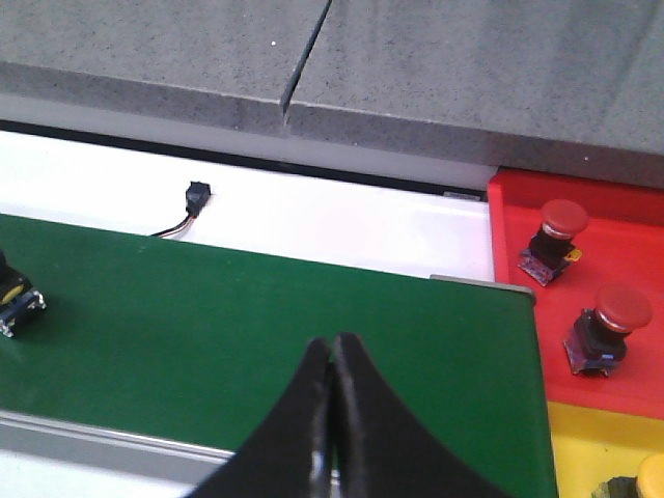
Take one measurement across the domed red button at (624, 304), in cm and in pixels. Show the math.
Physical size ≈ 3.5 cm
Opposite edges: (612, 329), (633, 288)
Size in the image = √((633 − 612)² + (329 − 288)²) = 46 px
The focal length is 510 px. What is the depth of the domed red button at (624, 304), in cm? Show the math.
Distance = focal length × physical size / size in the image = 510 × 3.5 / 46 = 38.8 cm
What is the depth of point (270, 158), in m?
0.571
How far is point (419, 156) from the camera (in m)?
0.513
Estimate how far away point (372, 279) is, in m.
0.383
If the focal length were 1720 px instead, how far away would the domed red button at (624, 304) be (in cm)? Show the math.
Distance = focal length × physical size / size in the image = 1720 × 3.5 / 46 = 130.9 cm
